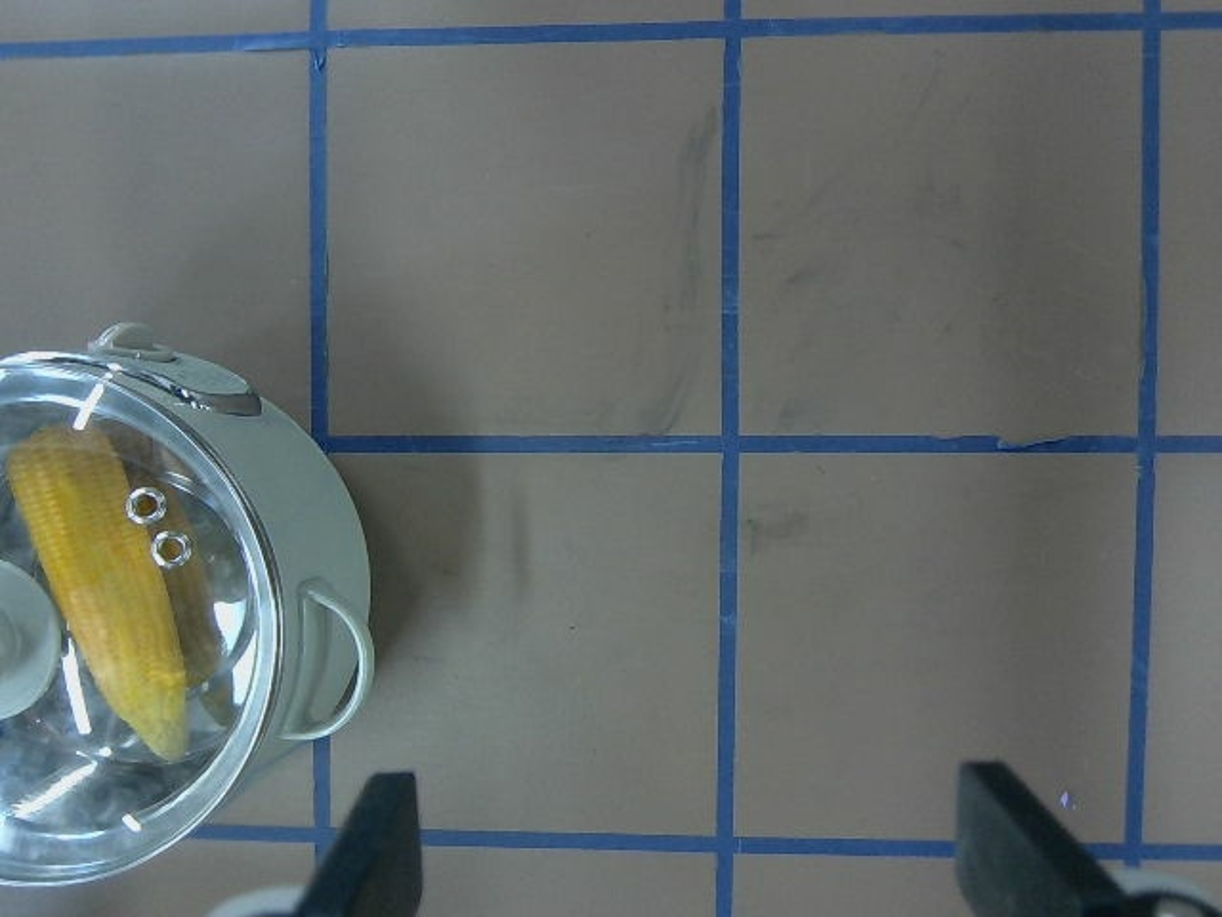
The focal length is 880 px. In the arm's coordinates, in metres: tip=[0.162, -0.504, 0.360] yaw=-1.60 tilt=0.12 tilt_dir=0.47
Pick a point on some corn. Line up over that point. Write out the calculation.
Corn: at (65, 472)
Where the gripper would land: (673, 562)
Error right in the image: about -0.305 m
Error up in the image: about 0.058 m
Image right, in the arm's axes = (cos(yaw), sin(yaw)) = (cos(-1.60), sin(-1.60)) = (-0.029, -1.000)
Image up, in the arm's axes = (-sin(yaw), cos(yaw)) = (1.000, -0.029)
Move = error right * image right + error up * image up = -0.305 * (-0.029, -1.000) + 0.058 * (1.000, -0.029) = (0.067, 0.303) m
Goal = tip + move = (0.162, -0.504) + (0.067, 0.303) = (0.229, -0.201) m
Distance to move = sqrt(0.067^2 + 0.303^2) = 0.310 m
Lined up already (within 0.02 m)? 0.310 >= 0.02, so no
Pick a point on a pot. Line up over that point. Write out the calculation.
Pot: at (184, 564)
Where the gripper would land: (673, 562)
Error right in the image: about -0.260 m
Error up in the image: about 0.008 m
Image right, in the arm's axes = (cos(yaw), sin(yaw)) = (cos(-1.60), sin(-1.60)) = (-0.029, -1.000)
Image up, in the arm's axes = (-sin(yaw), cos(yaw)) = (1.000, -0.029)
Move = error right * image right + error up * image up = -0.260 * (-0.029, -1.000) + 0.008 * (1.000, -0.029) = (0.016, 0.260) m
Goal = tip + move = (0.162, -0.504) + (0.016, 0.260) = (0.178, -0.244) m
Distance to move = sqrt(0.016^2 + 0.260^2) = 0.260 m
Lined up already (within 0.02 m)? 0.260 >= 0.02, so no
